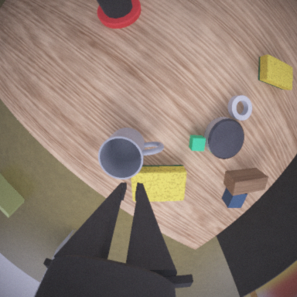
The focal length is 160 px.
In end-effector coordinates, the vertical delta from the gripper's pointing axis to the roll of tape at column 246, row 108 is 8.6 centimetres up.
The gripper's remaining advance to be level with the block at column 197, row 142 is 12.9 centimetres.
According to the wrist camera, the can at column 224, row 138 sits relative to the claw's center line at 2.4 centimetres up.
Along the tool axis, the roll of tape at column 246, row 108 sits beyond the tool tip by 14.9 centimetres.
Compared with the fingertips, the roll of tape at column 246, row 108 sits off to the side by 22.6 centimetres right.
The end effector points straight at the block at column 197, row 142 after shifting 10.9 centimetres right and 1.1 centimetres up.
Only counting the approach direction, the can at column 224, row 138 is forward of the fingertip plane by 12.2 centimetres.
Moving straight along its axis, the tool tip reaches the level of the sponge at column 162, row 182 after 11.7 centimetres.
